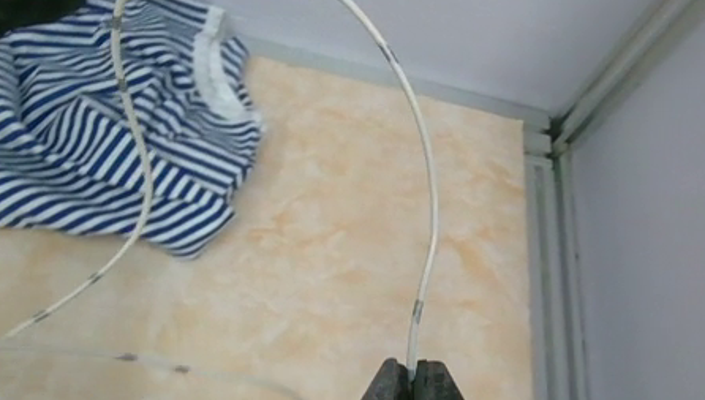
Input: Give the depth of the spot at column 304, row 57 relative to the camera.
Output: Along the camera's viewing axis, the spot at column 304, row 57 is 0.657 m out.
Input: Let me check the distance from the spot at column 206, row 394 to the spot at column 304, row 57.
Output: The 3D distance between the spot at column 206, row 394 and the spot at column 304, row 57 comes to 0.323 m.
Input: How far back is the spot at column 573, row 190 relative to the spot at column 449, row 391, as seen by the camera?
Output: The offset in depth of the spot at column 573, row 190 relative to the spot at column 449, row 391 is 0.581 m.
Input: Which of the spot at column 470, row 198 and the spot at column 166, row 323 is at the greater distance from the camera?
Output: Looking at the spot at column 470, row 198 and the spot at column 166, row 323, the one further back is the spot at column 470, row 198.
